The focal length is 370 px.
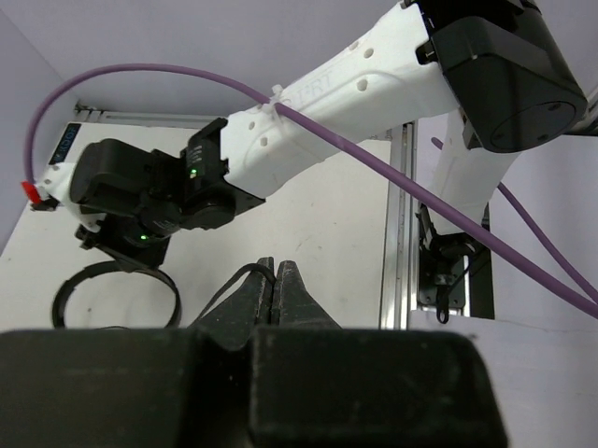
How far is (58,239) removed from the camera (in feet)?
2.246

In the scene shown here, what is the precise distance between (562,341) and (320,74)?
1.751ft

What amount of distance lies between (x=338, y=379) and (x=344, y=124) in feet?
0.803

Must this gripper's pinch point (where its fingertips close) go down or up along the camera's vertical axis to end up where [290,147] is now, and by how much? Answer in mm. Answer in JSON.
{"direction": "up", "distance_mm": 77}

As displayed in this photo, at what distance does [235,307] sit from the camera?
0.311 ft

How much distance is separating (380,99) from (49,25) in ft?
2.316

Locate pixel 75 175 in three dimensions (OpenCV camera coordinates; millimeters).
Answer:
(-198, -48, 333)

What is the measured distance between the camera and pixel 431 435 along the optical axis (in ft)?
0.096

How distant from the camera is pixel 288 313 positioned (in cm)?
9.0

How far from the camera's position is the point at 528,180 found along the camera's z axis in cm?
62.9

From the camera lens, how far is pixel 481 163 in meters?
0.315

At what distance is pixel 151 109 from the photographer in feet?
2.715

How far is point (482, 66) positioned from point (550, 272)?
50.3 cm

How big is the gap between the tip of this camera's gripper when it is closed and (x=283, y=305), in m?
0.054

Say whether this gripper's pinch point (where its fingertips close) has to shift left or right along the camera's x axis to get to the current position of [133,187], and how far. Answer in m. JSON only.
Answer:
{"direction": "left", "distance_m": 0.140}

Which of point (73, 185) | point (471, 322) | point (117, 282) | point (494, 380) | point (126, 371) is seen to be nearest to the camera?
point (126, 371)

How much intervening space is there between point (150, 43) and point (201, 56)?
0.092m

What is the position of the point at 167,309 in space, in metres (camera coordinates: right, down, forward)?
(-0.206, 0.136, 0.608)

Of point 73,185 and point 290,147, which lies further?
point 73,185

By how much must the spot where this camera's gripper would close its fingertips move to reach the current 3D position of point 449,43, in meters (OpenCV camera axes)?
(0.092, -0.117, 0.049)

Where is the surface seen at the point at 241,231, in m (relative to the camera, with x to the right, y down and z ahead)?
(-0.089, 0.008, 0.650)

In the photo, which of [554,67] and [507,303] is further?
[507,303]

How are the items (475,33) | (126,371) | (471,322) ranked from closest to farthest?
(126,371)
(475,33)
(471,322)

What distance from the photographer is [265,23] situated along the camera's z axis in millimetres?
592

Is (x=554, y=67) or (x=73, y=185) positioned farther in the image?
(x=73, y=185)

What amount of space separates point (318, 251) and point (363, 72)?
412 millimetres

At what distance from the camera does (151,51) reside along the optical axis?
67.7cm
